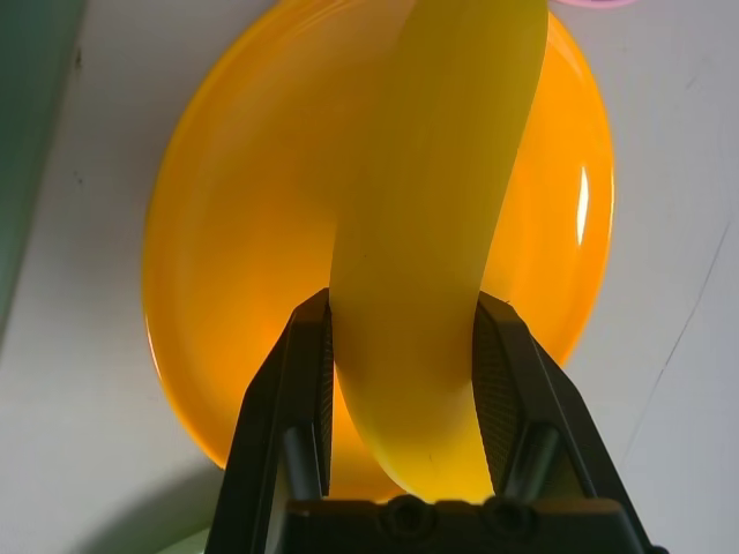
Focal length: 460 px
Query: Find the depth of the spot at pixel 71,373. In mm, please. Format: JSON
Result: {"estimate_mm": 141}
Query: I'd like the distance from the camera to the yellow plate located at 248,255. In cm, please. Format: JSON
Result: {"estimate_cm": 15.3}
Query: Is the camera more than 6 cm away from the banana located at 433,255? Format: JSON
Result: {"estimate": true}
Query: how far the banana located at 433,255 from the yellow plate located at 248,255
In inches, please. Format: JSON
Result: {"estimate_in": 2.9}
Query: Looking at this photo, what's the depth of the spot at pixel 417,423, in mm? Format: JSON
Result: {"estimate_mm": 118}
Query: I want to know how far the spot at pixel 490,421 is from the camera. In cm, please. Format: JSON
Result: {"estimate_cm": 10.2}
